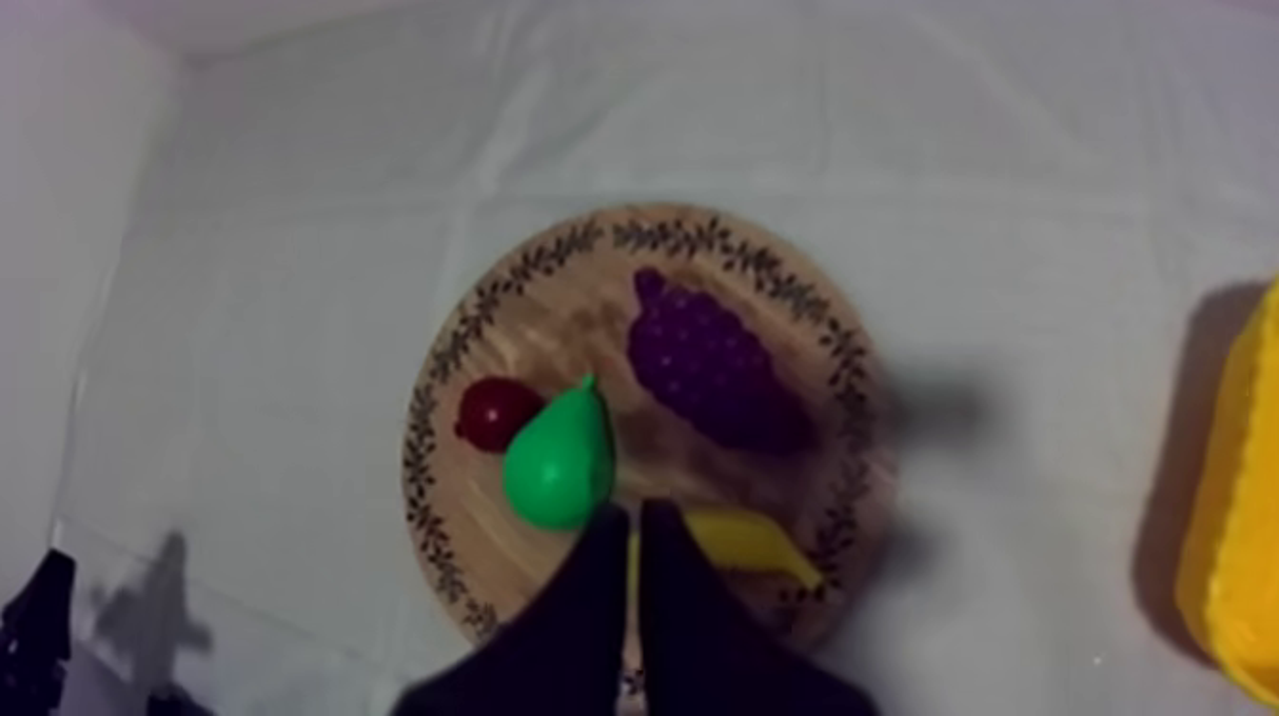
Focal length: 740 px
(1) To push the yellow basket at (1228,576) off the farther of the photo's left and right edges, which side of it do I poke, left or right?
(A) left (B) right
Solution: B
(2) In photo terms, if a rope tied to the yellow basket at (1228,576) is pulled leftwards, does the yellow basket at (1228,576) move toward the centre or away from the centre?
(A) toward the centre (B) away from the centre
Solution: A
